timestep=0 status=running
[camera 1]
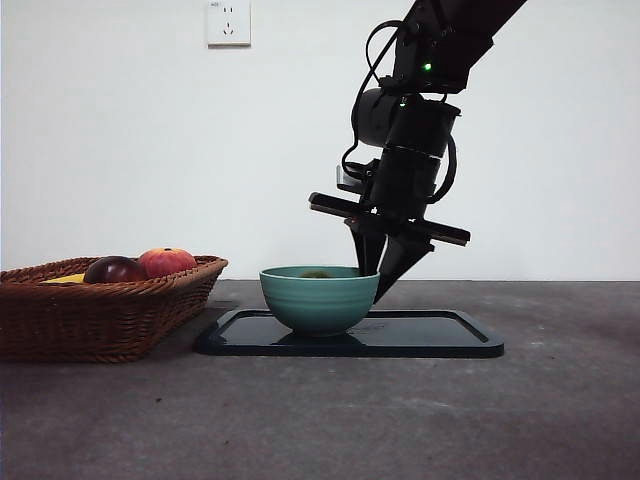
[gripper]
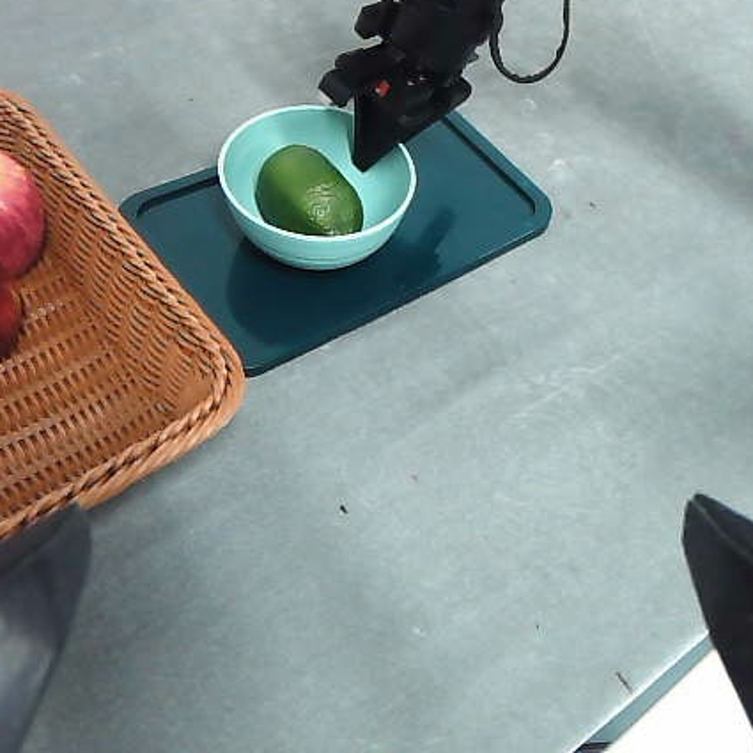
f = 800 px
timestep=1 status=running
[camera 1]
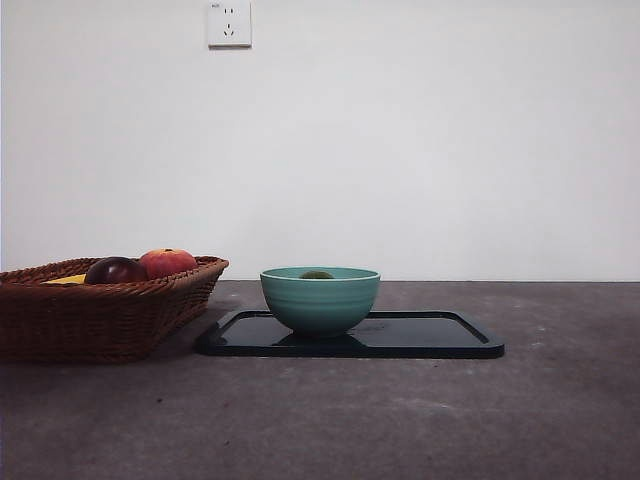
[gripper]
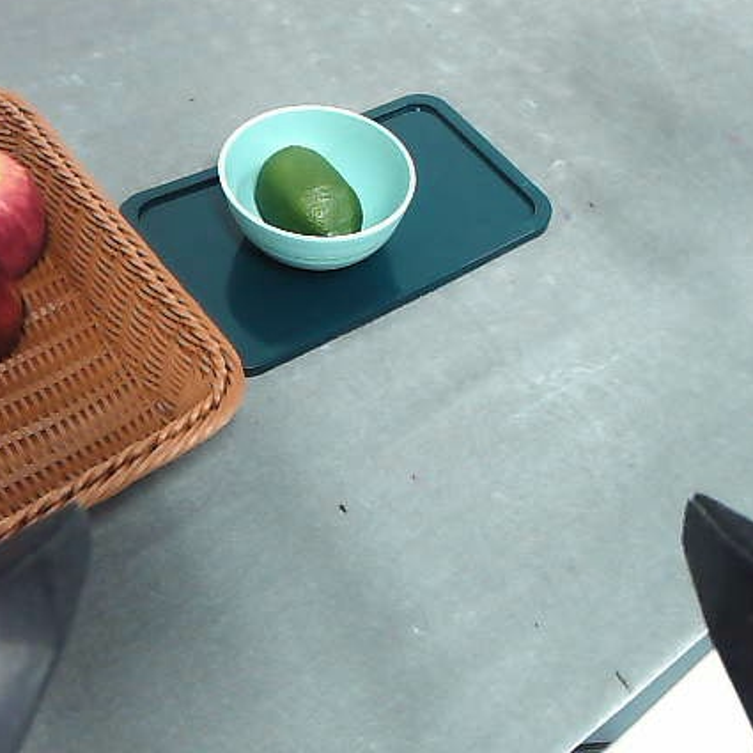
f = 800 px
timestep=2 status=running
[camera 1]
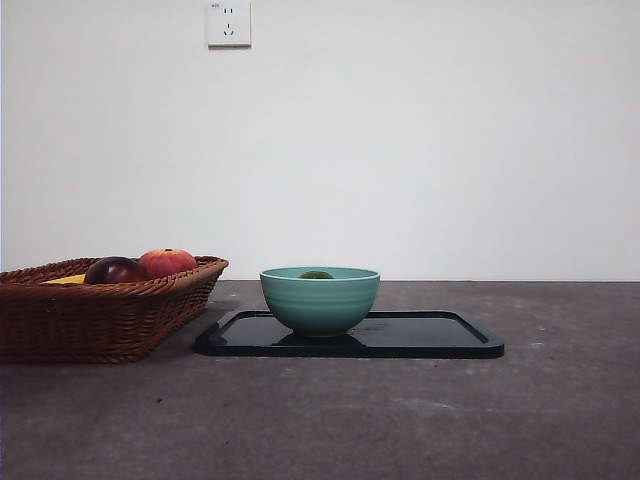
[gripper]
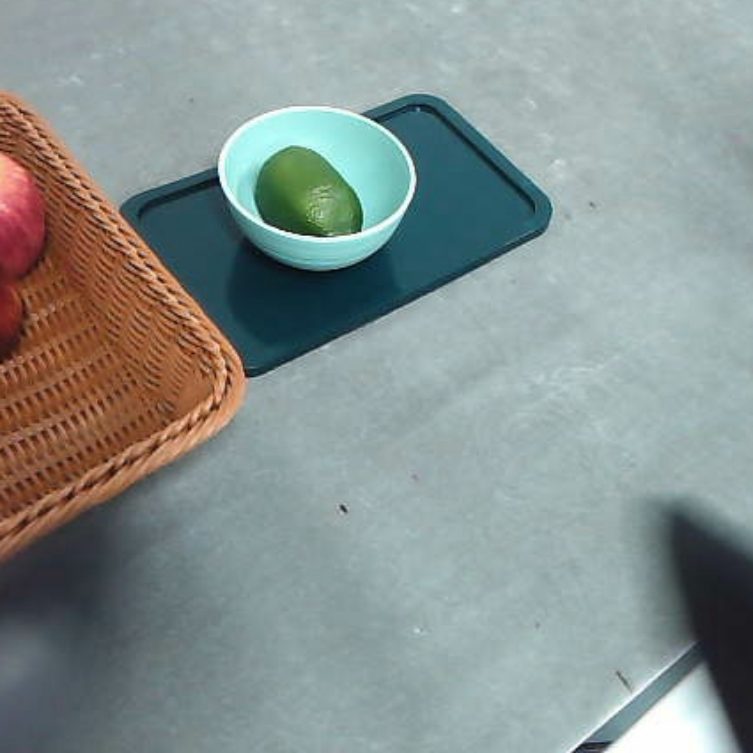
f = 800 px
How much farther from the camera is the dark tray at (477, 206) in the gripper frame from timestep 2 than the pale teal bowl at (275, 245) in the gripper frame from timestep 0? 8.9 centimeters.
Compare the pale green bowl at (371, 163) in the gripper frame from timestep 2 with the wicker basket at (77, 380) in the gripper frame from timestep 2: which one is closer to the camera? The wicker basket.
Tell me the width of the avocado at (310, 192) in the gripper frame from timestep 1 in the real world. 6.6 centimeters.
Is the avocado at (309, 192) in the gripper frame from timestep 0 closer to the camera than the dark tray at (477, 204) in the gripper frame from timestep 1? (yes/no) Yes.
